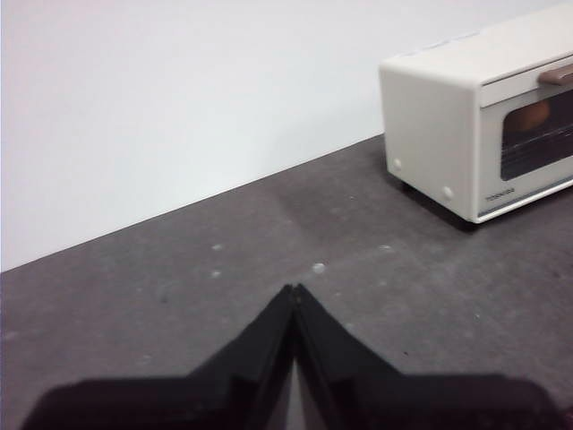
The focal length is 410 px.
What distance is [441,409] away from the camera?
0.051 metres

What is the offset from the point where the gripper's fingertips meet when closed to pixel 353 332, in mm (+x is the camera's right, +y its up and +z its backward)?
(62, -94, -305)

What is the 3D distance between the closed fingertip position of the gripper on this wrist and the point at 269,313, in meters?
0.019

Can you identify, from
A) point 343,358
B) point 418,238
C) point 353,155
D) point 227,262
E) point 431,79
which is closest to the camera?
point 343,358

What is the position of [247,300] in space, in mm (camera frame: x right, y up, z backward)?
(-58, -107, -510)

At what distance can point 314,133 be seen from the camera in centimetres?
83.7

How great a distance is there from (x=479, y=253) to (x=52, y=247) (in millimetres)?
696

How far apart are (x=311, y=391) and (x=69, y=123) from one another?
27.82 inches

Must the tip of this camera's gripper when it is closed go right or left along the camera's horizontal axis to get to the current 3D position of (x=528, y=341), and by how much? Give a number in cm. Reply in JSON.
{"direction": "right", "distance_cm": 21.5}

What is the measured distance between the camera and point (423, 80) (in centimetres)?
49.2

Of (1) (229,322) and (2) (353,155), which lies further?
(2) (353,155)

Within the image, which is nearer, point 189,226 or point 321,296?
point 321,296

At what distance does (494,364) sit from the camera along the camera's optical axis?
0.365 metres

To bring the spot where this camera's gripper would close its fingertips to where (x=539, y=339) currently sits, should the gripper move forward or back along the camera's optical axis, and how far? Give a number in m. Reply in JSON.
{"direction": "forward", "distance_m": 0.252}

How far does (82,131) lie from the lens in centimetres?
67.7

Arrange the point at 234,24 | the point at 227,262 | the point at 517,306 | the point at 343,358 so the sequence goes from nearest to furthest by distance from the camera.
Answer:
the point at 343,358, the point at 517,306, the point at 227,262, the point at 234,24

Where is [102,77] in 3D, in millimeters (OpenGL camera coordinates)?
(-307, 222, -657)

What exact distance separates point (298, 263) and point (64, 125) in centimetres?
44.9

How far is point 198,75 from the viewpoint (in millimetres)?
708

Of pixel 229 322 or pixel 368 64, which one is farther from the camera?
pixel 368 64

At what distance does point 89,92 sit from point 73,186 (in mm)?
164

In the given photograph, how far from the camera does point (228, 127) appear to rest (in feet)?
2.508

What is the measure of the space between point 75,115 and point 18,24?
0.145 m

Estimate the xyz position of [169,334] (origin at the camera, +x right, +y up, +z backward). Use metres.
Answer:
(-0.148, -0.142, -0.487)

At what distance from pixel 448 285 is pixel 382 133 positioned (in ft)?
1.689

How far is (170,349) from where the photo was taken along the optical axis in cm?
46.4

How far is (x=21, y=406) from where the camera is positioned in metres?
0.438
